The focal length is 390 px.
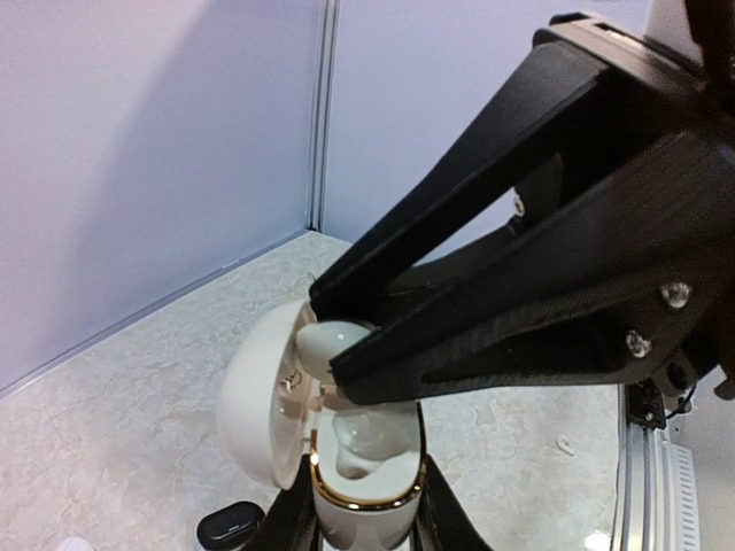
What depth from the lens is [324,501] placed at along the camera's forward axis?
61 mm

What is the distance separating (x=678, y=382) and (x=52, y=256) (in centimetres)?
61.5

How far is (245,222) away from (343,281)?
0.735m

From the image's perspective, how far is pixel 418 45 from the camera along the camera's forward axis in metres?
0.698

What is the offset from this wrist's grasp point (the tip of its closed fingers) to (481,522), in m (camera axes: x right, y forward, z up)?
(0.117, 0.229, -0.199)

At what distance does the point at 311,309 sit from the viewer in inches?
3.16

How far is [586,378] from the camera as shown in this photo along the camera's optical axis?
7.6 centimetres

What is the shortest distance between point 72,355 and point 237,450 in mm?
560

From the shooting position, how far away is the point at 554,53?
6.8 cm

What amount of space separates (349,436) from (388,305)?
3.0cm

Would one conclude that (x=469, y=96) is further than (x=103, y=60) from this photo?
Yes

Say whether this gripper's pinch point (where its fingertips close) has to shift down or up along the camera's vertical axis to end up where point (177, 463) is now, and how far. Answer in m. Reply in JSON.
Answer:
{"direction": "down", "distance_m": 0.151}

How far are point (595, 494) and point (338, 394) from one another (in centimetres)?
44.6

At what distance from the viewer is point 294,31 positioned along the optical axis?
69.1 cm

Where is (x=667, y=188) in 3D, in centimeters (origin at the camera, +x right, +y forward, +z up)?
(4.5, 4.5, 1.2)

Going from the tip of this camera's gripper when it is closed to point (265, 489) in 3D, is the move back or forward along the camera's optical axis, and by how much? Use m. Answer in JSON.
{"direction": "forward", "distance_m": 0.246}

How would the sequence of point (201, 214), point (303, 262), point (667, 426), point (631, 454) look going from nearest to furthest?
1. point (631, 454)
2. point (667, 426)
3. point (201, 214)
4. point (303, 262)

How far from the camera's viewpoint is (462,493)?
1.161 feet

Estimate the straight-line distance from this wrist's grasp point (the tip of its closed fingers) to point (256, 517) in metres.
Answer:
0.279

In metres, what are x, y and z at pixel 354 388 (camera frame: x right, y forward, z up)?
(-0.002, 0.068, -0.021)

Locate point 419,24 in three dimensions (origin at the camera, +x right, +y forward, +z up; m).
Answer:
(0.112, 0.678, 0.495)

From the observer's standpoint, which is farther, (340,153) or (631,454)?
(340,153)

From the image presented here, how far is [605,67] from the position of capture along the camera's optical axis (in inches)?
2.39

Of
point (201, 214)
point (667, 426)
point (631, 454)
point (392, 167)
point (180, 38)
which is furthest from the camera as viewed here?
point (392, 167)

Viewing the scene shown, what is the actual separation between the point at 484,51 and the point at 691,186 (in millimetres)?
744

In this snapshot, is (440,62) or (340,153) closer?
(440,62)

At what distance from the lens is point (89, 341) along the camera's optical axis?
18.94 inches
